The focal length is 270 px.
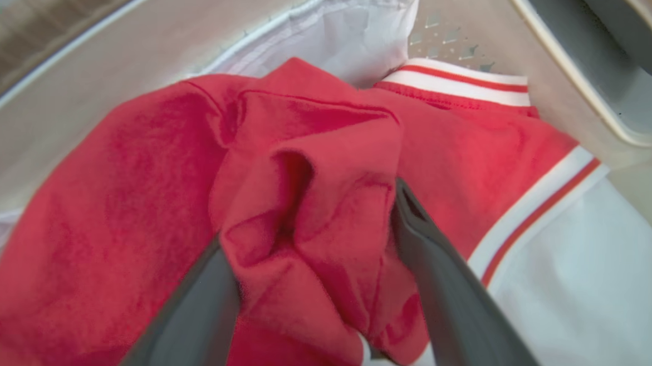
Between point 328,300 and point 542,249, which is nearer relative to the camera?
point 328,300

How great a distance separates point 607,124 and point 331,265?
14.1cm

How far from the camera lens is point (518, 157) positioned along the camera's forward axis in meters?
0.112

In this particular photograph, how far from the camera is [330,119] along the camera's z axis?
91 mm

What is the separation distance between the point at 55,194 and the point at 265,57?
0.308 ft

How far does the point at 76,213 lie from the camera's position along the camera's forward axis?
8.1 cm

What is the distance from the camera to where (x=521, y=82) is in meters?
0.131

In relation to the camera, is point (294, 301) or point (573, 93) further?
point (573, 93)

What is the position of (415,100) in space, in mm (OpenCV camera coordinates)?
(38, -35, 114)

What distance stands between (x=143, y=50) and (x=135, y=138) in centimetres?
2.8

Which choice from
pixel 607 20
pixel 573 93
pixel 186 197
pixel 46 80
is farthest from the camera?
pixel 607 20

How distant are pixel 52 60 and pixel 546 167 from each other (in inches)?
6.57

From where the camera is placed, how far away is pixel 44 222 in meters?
0.076

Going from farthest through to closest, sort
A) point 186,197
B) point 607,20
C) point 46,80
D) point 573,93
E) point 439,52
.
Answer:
point 607,20 > point 439,52 > point 573,93 > point 186,197 > point 46,80

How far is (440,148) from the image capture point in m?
0.108

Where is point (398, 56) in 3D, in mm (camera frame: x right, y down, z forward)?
(39, -68, 141)

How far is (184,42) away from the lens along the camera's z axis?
0.089 metres

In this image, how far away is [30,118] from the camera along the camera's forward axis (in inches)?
2.60

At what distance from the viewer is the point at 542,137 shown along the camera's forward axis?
0.372ft

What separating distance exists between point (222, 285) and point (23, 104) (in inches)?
2.68

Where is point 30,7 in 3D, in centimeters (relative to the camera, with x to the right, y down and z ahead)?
(-6.4, -3.8, 5.2)

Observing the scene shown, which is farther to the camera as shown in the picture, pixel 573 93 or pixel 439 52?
pixel 439 52

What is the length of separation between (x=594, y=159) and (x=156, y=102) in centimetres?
17.2
